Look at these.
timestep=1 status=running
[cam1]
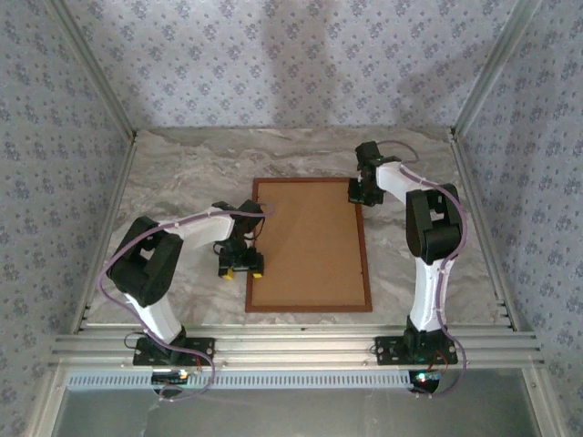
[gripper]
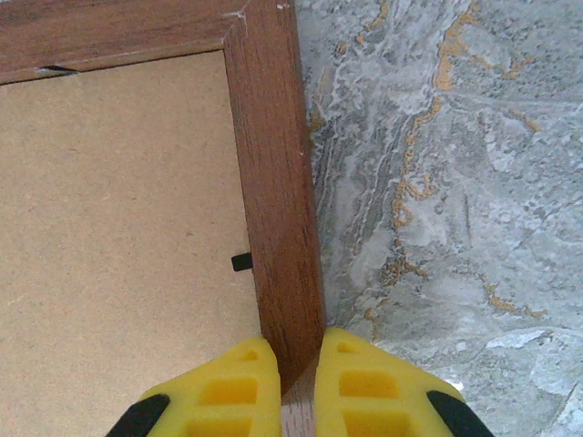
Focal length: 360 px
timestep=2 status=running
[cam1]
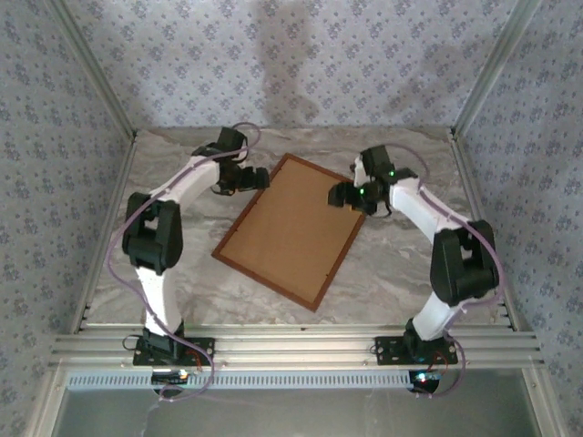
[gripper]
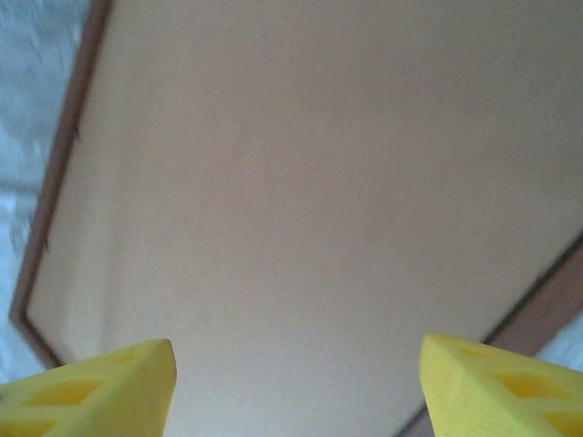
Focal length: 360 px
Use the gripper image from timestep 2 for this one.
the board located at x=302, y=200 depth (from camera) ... 8 inches
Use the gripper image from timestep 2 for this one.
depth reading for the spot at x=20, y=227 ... 14 inches
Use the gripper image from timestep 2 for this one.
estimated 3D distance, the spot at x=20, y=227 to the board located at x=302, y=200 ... 12 inches
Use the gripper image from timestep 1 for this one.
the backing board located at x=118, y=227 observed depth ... 4 inches
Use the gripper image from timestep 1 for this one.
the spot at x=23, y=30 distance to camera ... 3 inches
